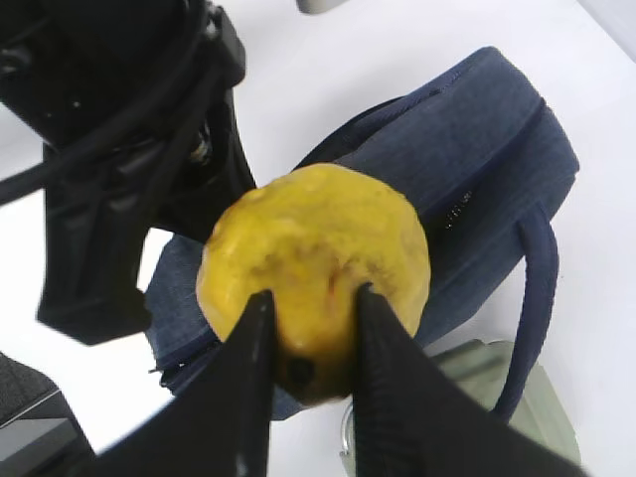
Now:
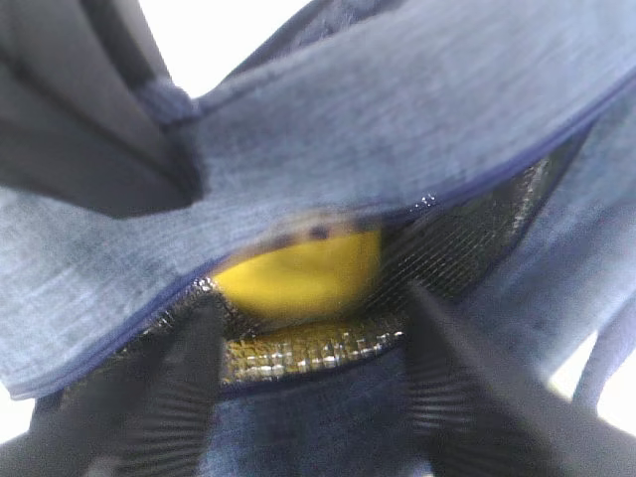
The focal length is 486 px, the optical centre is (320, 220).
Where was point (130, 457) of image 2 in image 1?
on the gripper
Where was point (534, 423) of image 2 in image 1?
on the gripper
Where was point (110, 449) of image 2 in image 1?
on the gripper
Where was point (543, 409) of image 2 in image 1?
on the gripper
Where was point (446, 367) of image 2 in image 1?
on the gripper
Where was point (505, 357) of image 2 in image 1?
on the gripper
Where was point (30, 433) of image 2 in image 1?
on the gripper
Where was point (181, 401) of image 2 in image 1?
on the gripper
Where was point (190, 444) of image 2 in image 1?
on the gripper
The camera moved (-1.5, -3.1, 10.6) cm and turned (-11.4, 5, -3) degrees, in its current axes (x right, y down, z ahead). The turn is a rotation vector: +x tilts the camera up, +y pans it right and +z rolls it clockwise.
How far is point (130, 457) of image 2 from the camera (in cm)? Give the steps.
In image 1: it moves with the camera, so can't triangulate
Depth ≈ 5.9 cm
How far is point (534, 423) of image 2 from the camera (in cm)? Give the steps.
In image 1: it moves with the camera, so can't triangulate
Depth ≈ 6.7 cm
